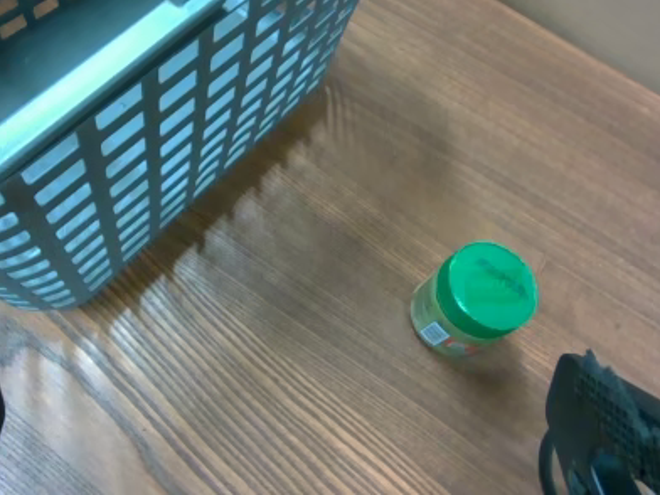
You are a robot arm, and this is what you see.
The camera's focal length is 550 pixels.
Prompt: In a left-to-right mirrored copy of this picture, which half holds the part of the grey basket seen at 27,51: left or right? Return JSON.
Response: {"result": "right"}

Prompt: If you counted objects on each side of the photo's vertical midline, which side's count, left or right, would include the jar? Return JSON.
Response: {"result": "right"}

